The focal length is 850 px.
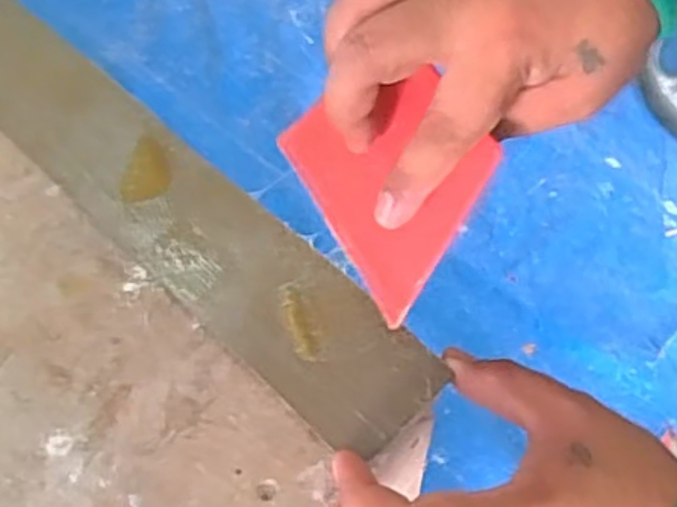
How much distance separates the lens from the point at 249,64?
1.57 metres

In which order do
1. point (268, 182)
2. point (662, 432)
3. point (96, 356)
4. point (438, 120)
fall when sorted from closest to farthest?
1. point (438, 120)
2. point (96, 356)
3. point (662, 432)
4. point (268, 182)

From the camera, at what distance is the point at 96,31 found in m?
1.60

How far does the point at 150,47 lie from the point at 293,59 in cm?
26.9

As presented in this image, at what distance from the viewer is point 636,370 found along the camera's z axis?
1.18 m

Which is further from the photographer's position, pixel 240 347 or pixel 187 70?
pixel 187 70

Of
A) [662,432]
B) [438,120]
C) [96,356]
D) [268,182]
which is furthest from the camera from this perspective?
[268,182]

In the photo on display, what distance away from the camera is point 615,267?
1.28 metres

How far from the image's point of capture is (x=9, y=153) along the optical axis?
0.42 m

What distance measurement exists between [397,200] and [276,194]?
44.14 inches

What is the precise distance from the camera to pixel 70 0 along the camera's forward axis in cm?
164.9

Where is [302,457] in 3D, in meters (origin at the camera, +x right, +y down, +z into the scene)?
(-0.014, 0.080, 0.333)

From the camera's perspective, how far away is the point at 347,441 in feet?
1.10

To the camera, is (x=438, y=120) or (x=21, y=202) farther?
(x=21, y=202)

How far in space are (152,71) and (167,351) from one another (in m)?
1.28

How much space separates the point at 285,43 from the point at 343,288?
4.290ft

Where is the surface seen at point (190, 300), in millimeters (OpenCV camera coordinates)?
(-65, 20, 374)

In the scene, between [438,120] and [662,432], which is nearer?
[438,120]

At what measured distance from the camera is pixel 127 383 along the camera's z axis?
0.35m

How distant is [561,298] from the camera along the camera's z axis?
1.24 metres

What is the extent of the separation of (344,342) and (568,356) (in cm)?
89.2

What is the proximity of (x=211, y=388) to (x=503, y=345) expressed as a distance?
0.90 m

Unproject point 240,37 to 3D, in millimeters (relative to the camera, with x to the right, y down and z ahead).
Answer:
(-188, -413, 1611)
